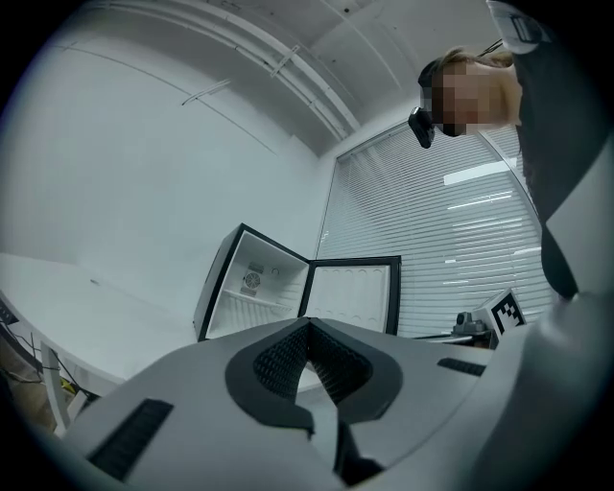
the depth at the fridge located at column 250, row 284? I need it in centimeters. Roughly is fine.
73 centimeters.
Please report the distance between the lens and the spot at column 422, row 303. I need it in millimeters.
429 millimeters.
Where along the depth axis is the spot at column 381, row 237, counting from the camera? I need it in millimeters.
672 millimeters.
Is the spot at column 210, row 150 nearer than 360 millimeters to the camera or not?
No.
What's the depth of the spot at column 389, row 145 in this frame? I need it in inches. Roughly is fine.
36 inches.
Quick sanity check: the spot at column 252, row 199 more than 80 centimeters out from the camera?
Yes.
